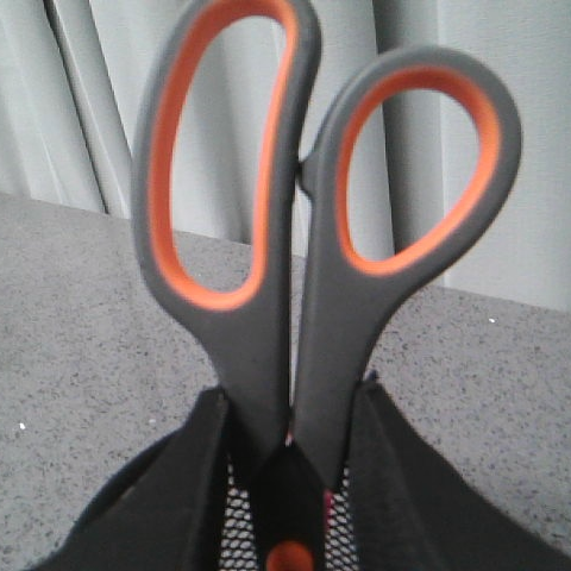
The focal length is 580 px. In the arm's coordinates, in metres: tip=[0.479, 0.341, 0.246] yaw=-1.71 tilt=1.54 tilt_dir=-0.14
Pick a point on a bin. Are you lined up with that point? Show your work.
Bin: at (339, 539)
Going straight down, the gripper lands at: (296, 431)
Error right in the picture ≈ 0.005 m
Error up in the picture ≈ 0.008 m, after correcting for the viewing angle (in raw pixels, the point is below the landing spot)
Picture right, in the arm's axes = (cos(yaw), sin(yaw)) = (cos(-1.71), sin(-1.71)) = (-0.139, -0.990)
Picture up, in the arm's axes = (-sin(yaw), cos(yaw)) = (0.990, -0.139)
Move = error right × picture right + error up × picture up = 0.005 × (-0.139, -0.990) + 0.008 × (0.990, -0.139) = (0.007, -0.006) m
Goal = tip + move = (0.479, 0.341) + (0.007, -0.006) = (0.486, 0.335) m
Distance to move = √(0.007² + (-0.006)²) = 0.009 m
Lined up (within 0.02 m)? 0.009 < 0.02, so yes
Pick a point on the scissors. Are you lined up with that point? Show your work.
Scissors: at (325, 280)
Going straight down, the gripper lands at: (296, 431)
Error right in the picture ≈ 0.010 m
Error up in the picture ≈ 0.012 m
Picture right, in the arm's axes = (cos(yaw), sin(yaw)) = (cos(-1.71), sin(-1.71)) = (-0.139, -0.990)
Picture up, in the arm's axes = (-sin(yaw), cos(yaw)) = (0.990, -0.139)
Move = error right × picture right + error up × picture up = 0.010 × (-0.139, -0.990) + 0.012 × (0.990, -0.139) = (0.010, -0.012) m
Goal = tip + move = (0.479, 0.341) + (0.010, -0.012) = (0.489, 0.329) m
Distance to move = √(0.010² + (-0.012)²) = 0.016 m
Lined up (within 0.02 m)? 0.016 < 0.02, so yes
